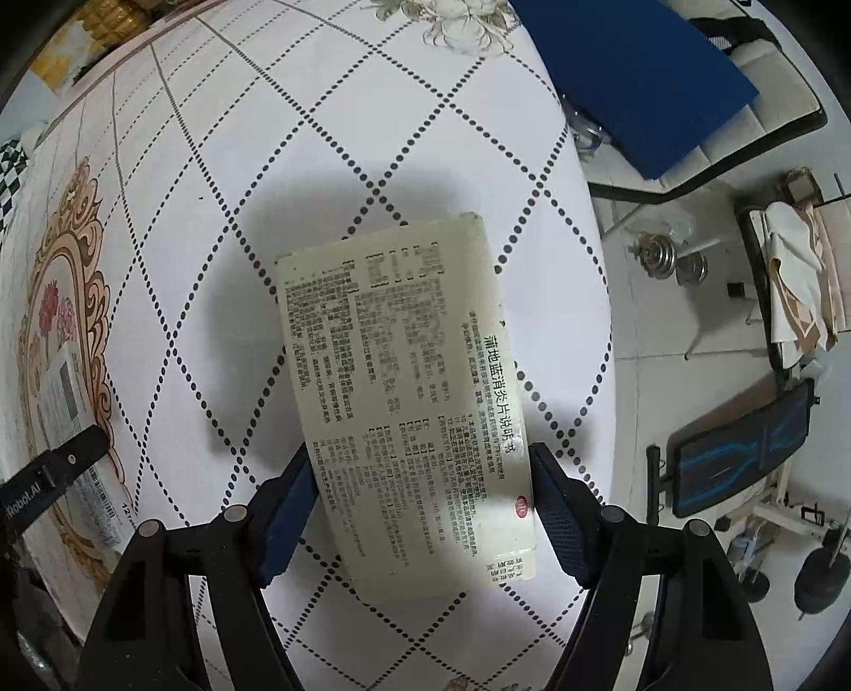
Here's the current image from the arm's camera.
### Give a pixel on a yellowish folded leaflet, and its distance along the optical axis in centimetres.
(405, 394), 10 cm

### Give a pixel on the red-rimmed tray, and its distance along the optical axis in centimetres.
not in frame

